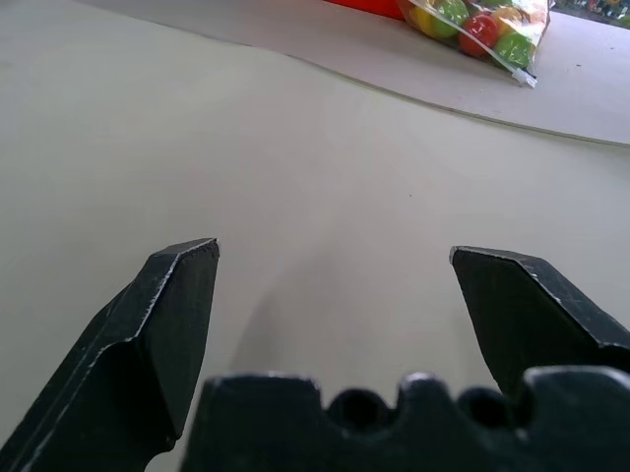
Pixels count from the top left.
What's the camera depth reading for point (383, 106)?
Around 222 mm.
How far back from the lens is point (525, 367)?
I'd estimate 71 mm.
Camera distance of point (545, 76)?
Estimated at 287 mm.
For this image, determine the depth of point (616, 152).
Around 217 mm.
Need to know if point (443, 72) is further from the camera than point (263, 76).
Yes.
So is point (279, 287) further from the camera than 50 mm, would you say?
Yes.
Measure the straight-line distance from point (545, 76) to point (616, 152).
They're about 101 mm apart.
